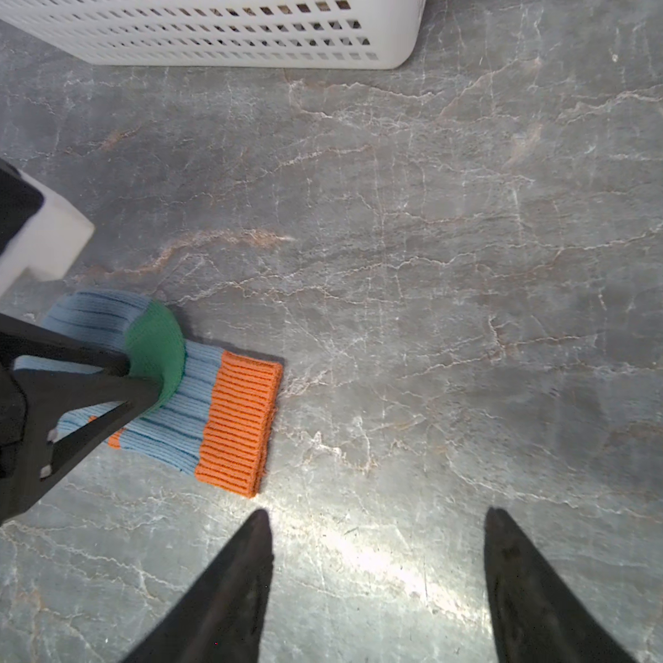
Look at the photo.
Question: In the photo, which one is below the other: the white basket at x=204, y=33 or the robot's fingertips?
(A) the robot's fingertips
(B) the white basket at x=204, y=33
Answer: (A) the robot's fingertips

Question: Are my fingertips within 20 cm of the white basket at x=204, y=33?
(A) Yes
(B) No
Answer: (B) No

